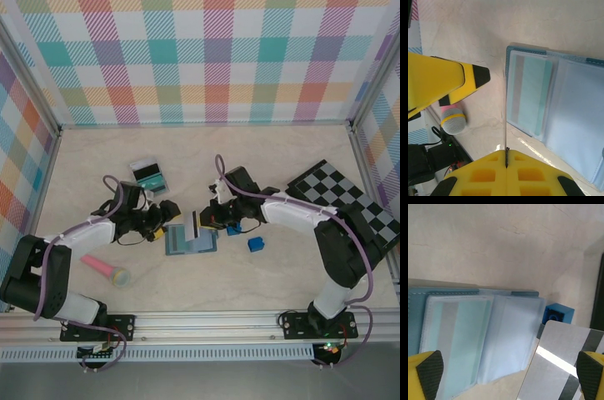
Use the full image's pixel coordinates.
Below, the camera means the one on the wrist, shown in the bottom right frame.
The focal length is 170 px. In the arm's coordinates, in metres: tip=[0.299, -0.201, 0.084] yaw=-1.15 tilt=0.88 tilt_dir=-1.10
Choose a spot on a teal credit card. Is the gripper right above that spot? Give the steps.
Teal credit card: pixel (460, 336)
Spot straight below the gripper: (450, 324)
Offset right in the picture ≈ 0.007 m
Offset up in the picture ≈ -0.015 m
Picture right, in the arm's axes = (cos(yaw), sin(yaw)) = (cos(-1.15), sin(-1.15)) = (0.408, -0.913)
Picture up, in the arm's axes = (-sin(yaw), cos(yaw)) = (0.913, 0.408)
Move = offset right × picture right + offset up × picture up = 0.007 × (0.408, -0.913) + (-0.015) × (0.913, 0.408) = (-0.011, -0.013) m
Target = tip + move = (0.299, -0.201) + (-0.011, -0.013) = (0.288, -0.214) m
Length of the move = √((-0.011)² + (-0.013)²) = 0.017 m
Lined up (within 0.02 m)? 0.017 < 0.02, so yes
